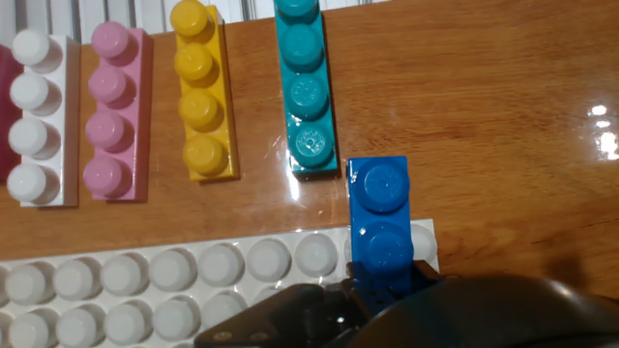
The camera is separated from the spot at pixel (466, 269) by 0.312 m.
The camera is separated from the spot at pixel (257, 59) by 0.333 m.
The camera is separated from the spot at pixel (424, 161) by 0.320 m.
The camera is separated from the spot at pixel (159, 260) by 0.282 m.
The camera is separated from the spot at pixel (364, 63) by 0.329 m.
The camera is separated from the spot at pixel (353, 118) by 0.326 m.
